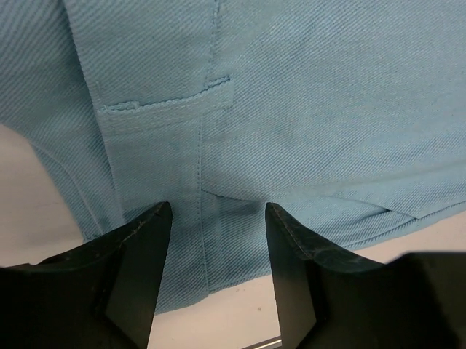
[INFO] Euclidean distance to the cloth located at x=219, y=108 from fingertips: 5.3cm.
